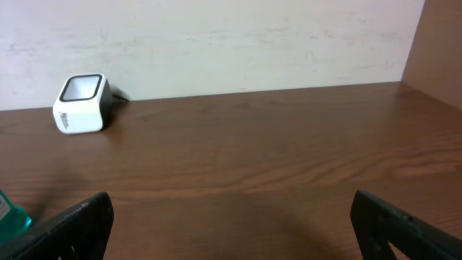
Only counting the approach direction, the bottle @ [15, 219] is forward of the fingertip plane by 0.13 m.
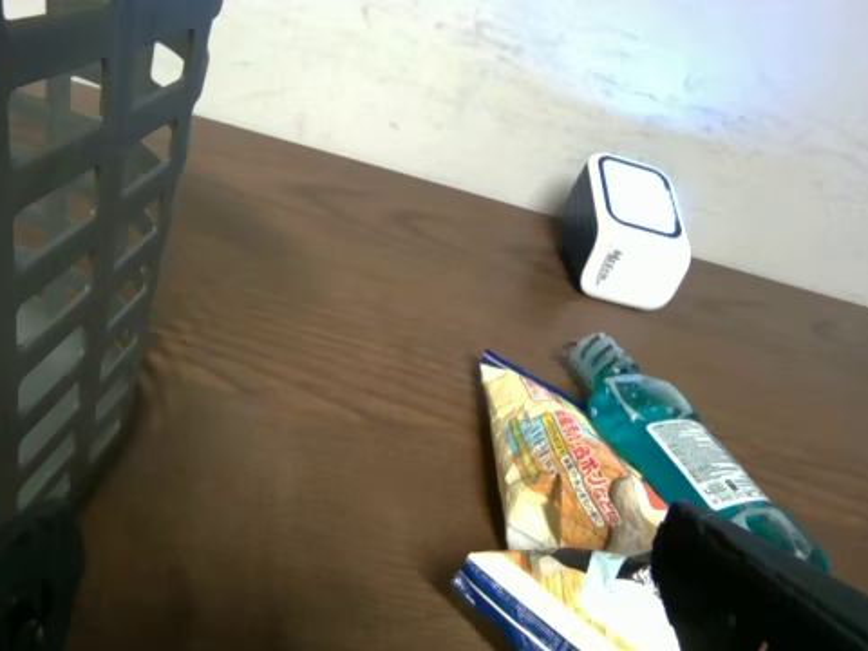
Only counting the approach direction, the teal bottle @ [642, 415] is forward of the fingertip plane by 0.21 m.
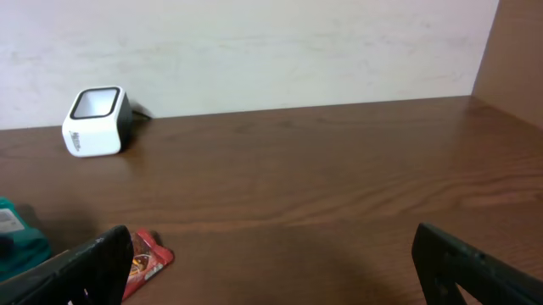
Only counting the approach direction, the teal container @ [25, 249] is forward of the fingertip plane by 0.14 m.
